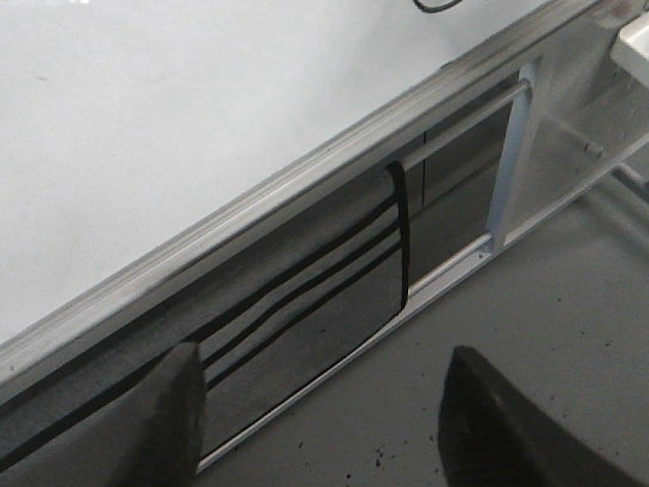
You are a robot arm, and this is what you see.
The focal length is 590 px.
**Question:** distance from camera to the spot at pixel (615, 294)?
**Answer:** Roughly 44.5in from the viewpoint.

**Question:** Could you estimate how far the spot at pixel (149, 404) is from the camera?
**Answer:** About 3.4in.

**Question:** How much distance separates the camera from the spot at pixel (573, 58)?
**Answer:** Roughly 20.2in from the viewpoint.

**Question:** Is the spot at pixel (279, 384) more in the foreground than the spot at pixel (358, 247)?
**Answer:** No

**Question:** For this image, determine the depth of the spot at pixel (223, 277).
**Answer:** Roughly 17.0in.

**Question:** please estimate depth for the spot at pixel (599, 279)
**Answer:** It's 45.2in away.

